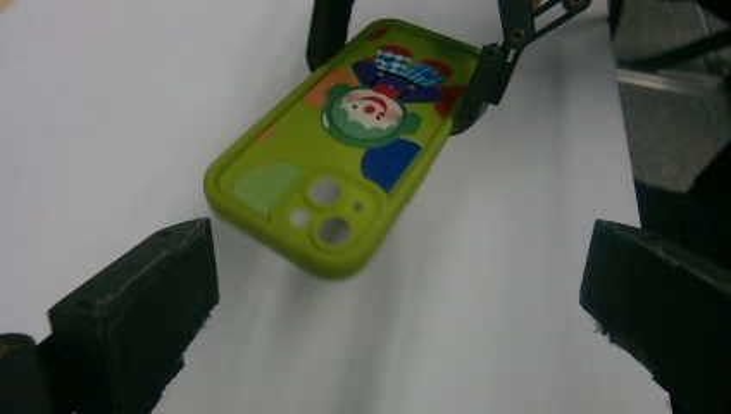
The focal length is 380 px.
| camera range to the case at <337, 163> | 15.4 cm. |
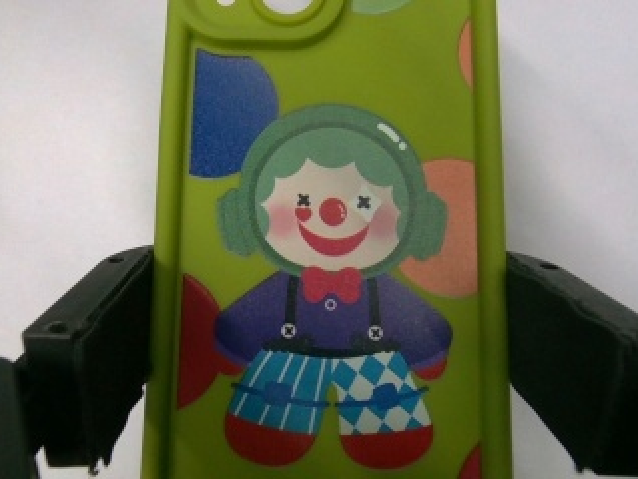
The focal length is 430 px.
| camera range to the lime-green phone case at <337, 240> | 8.3 cm. |
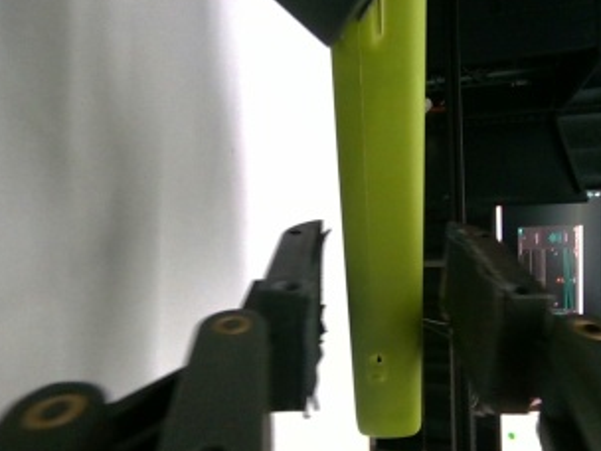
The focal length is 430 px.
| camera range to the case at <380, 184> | 9.0 cm. |
